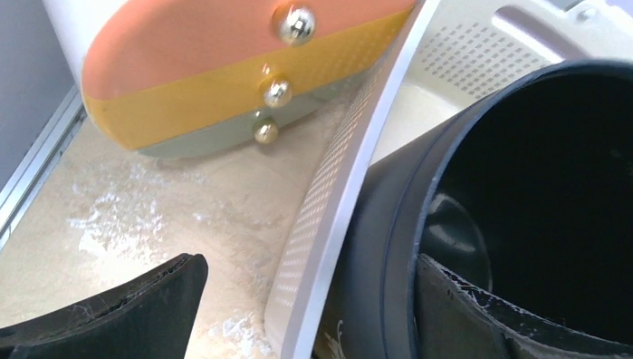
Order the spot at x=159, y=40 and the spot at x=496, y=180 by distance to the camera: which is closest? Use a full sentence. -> In the comparison between the spot at x=159, y=40 and the spot at x=496, y=180, the closer to the camera is the spot at x=159, y=40.
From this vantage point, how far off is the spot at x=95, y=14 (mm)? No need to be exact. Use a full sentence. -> The distance between the camera and the spot at x=95, y=14 comes out to 174 millimetres.
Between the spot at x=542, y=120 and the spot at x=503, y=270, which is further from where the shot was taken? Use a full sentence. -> Out of the spot at x=503, y=270 and the spot at x=542, y=120, the one further from the camera is the spot at x=503, y=270.
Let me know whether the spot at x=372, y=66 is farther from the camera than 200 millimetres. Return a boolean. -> True
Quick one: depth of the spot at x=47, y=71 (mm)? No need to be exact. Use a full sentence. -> The z-distance from the camera to the spot at x=47, y=71 is 365 millimetres.
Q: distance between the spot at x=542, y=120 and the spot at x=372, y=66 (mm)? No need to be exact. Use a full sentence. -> From the spot at x=542, y=120 to the spot at x=372, y=66 it is 148 millimetres.
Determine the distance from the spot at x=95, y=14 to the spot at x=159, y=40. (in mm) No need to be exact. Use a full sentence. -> The segment joining the spot at x=95, y=14 and the spot at x=159, y=40 has a length of 27 millimetres.
